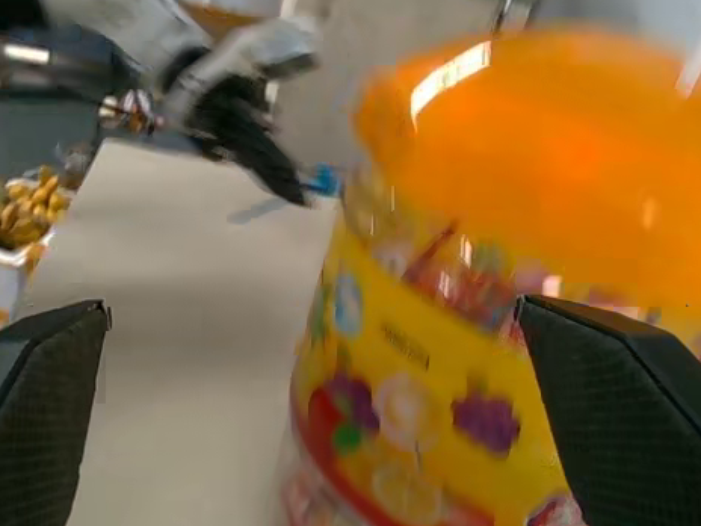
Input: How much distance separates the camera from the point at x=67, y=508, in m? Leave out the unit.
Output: 0.077
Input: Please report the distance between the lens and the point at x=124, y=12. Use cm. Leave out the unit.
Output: 39.5
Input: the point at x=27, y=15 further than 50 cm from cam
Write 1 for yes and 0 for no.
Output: 0
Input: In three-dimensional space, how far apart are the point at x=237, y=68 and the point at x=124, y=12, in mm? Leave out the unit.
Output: 87
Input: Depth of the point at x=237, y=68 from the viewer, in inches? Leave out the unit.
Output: 15.7
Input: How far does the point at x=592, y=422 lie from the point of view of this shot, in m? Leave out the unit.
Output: 0.085
